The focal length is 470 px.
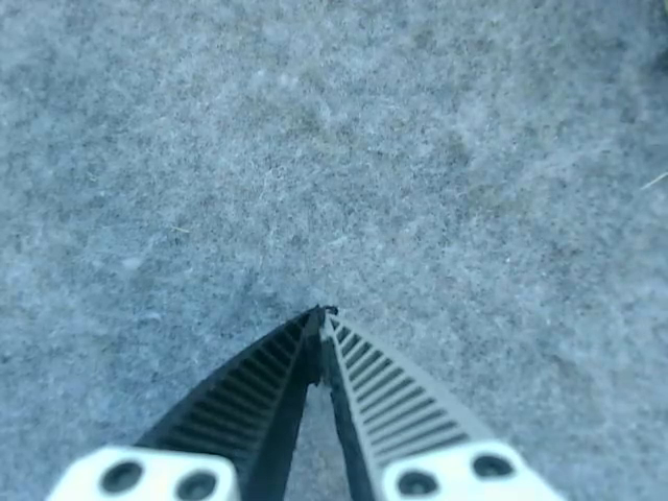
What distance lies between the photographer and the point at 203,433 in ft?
0.276

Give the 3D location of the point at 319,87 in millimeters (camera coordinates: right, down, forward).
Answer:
(-4, -50, 142)

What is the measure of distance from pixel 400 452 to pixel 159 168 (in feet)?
0.361

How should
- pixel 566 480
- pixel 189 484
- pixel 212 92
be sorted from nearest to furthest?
pixel 189 484 → pixel 566 480 → pixel 212 92

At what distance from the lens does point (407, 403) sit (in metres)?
0.088

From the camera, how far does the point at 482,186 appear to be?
13.4 cm

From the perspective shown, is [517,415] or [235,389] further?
[517,415]

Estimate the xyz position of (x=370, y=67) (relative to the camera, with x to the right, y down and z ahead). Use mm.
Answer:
(11, -55, 141)

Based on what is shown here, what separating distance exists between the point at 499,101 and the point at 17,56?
154mm

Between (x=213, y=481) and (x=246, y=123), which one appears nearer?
(x=213, y=481)

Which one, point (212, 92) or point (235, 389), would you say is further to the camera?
point (212, 92)

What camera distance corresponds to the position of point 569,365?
0.127m

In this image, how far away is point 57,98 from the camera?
0.151m

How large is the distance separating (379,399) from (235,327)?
0.198ft

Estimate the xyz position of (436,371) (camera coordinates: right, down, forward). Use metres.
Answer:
(0.029, 0.033, 0.131)

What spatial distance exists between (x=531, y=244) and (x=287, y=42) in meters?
0.094

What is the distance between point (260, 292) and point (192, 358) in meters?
0.027

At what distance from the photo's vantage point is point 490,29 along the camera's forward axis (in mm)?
139

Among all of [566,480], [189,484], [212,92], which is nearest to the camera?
[189,484]

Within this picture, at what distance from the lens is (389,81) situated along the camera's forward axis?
0.140m

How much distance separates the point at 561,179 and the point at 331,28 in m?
0.081

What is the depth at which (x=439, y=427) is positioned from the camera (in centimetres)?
8.2

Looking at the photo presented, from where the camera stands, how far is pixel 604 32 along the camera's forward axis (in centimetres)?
13.5
